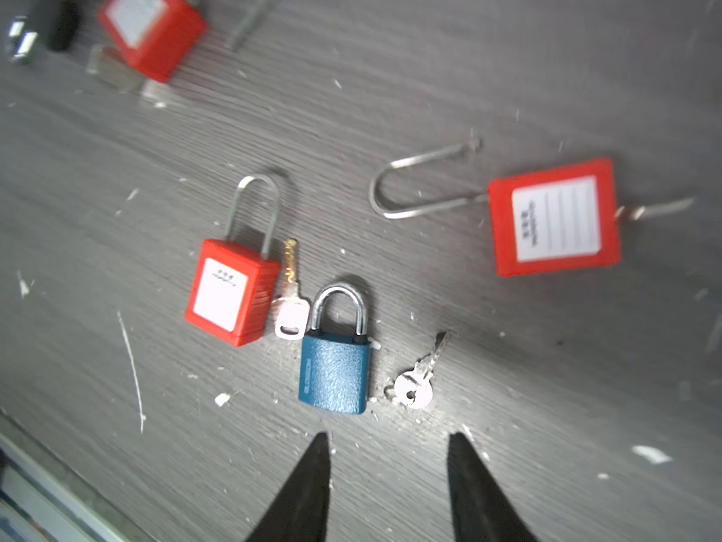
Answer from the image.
If you read the image row by row starting at the bottom edge, which of the red block-shaped plastic padlock at (153,29) or the silver key at (291,307) comes up first?
Answer: the silver key
In the camera view, is neither 'the gripper is right of the red block-shaped plastic padlock at (153,29)' nor 'the red block-shaped plastic padlock at (153,29) is left of the gripper' false?
Answer: yes
If only the left half of the picture were kept, would the red block-shaped plastic padlock at (153,29) be cropped out?
Answer: no
Suppose the image is mirrored top-to-bottom; is the small blue padlock at (334,373) then positioned lower in it than the keyed red padlock at (237,273)?
Answer: no
